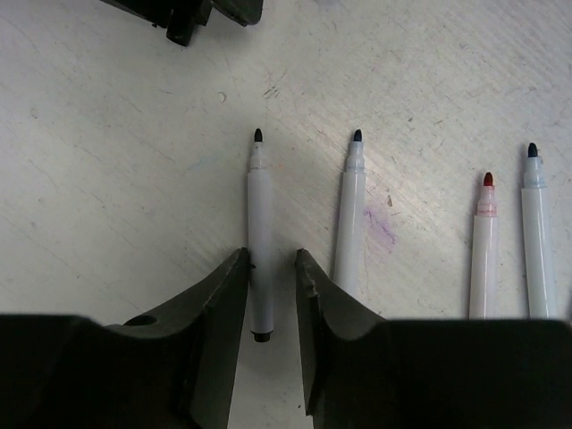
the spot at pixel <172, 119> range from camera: 14 centimeters
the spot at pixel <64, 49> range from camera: 14 centimeters
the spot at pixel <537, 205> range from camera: 14 centimeters
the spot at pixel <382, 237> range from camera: 15 centimeters
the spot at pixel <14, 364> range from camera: 3 centimeters
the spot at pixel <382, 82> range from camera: 14 centimeters
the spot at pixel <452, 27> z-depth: 14 centimeters
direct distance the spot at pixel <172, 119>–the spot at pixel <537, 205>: 15 centimeters
